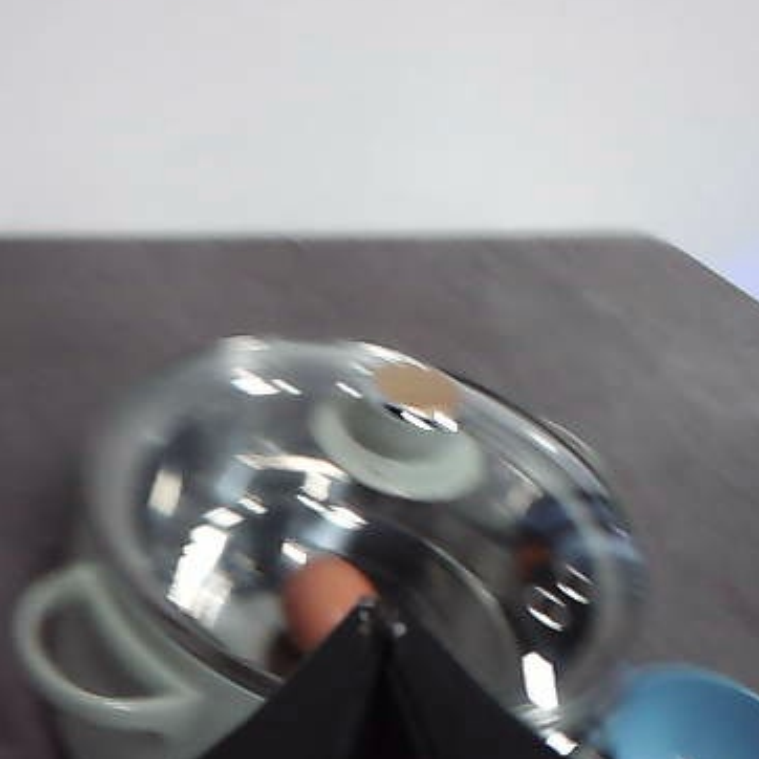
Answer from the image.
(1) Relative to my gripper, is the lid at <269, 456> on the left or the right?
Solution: The answer is left.
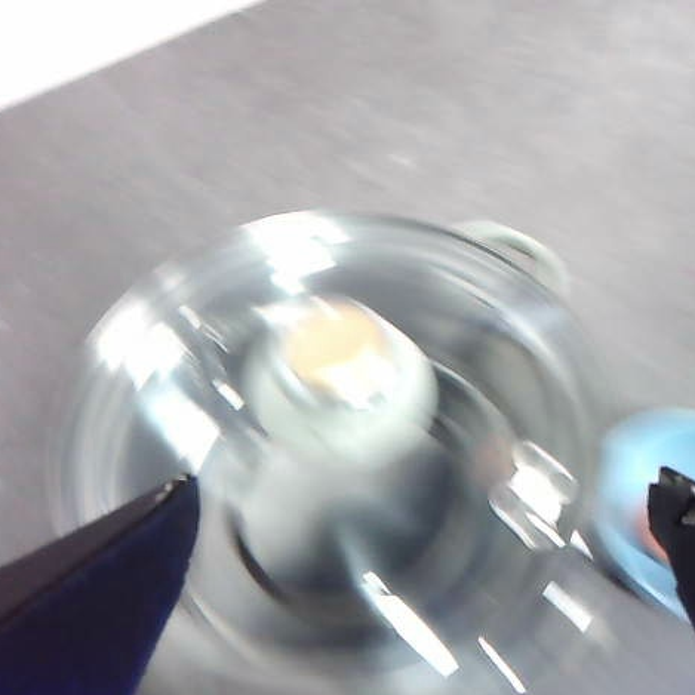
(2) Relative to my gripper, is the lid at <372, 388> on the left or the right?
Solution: The answer is left.
